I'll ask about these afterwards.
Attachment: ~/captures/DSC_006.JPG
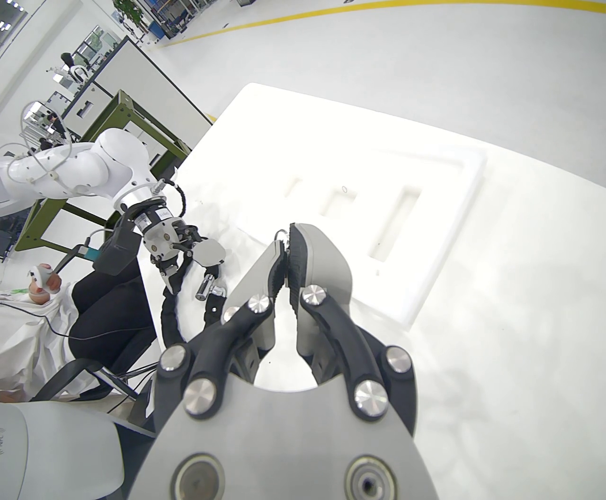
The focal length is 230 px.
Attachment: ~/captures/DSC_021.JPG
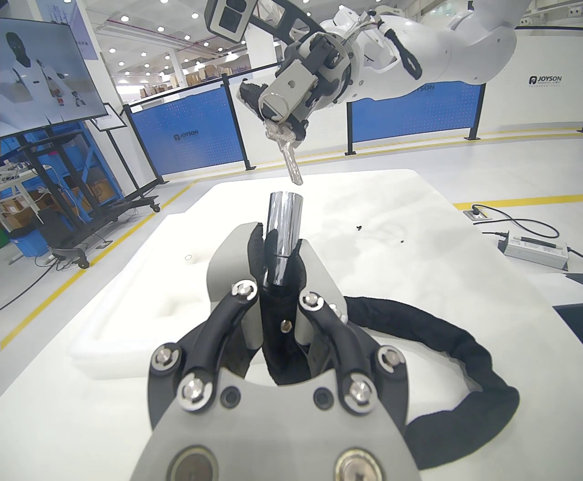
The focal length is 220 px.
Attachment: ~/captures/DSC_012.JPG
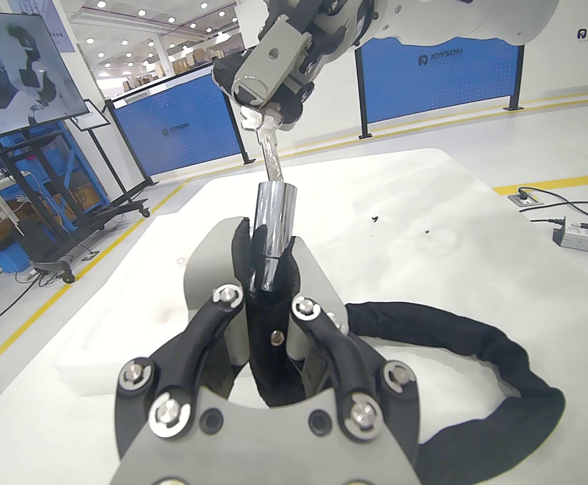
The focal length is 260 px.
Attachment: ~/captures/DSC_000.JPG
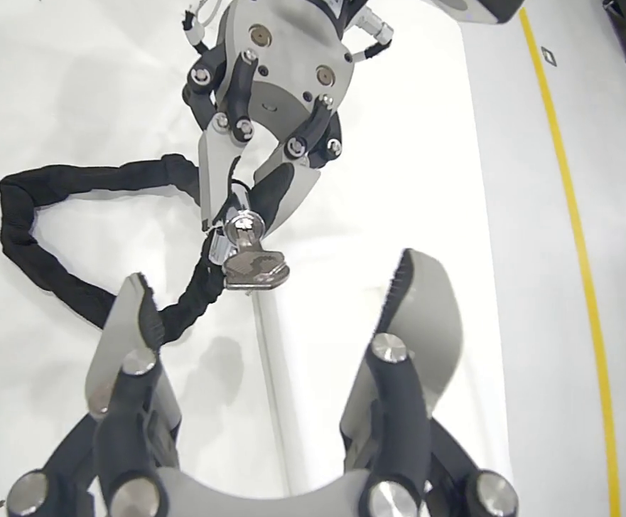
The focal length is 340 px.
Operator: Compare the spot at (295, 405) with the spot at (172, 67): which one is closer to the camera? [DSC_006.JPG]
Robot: the spot at (295, 405)
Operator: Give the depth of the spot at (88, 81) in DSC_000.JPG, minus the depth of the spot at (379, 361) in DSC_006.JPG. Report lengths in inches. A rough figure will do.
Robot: 9 inches
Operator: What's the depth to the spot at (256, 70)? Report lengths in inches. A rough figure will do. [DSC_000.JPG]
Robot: 6 inches
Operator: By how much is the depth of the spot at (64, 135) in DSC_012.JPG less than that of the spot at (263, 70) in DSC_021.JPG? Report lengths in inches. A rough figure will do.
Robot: 16 inches
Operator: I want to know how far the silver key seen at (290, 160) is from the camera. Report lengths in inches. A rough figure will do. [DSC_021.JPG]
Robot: 6 inches
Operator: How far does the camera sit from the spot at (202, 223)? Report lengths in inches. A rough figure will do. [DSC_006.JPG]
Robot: 21 inches
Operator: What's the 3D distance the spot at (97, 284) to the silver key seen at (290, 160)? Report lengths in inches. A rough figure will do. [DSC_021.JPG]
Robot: 71 inches
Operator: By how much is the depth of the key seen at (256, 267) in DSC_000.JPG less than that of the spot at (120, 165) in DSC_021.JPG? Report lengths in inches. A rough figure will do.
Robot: 105 inches
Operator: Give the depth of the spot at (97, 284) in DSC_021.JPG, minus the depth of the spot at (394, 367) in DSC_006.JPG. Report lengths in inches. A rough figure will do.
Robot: 53 inches
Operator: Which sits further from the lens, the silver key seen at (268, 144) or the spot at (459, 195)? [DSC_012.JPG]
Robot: the spot at (459, 195)
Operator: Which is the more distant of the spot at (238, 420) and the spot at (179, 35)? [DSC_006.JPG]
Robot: the spot at (179, 35)
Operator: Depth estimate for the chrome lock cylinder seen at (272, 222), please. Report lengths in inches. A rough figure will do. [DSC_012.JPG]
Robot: 5 inches
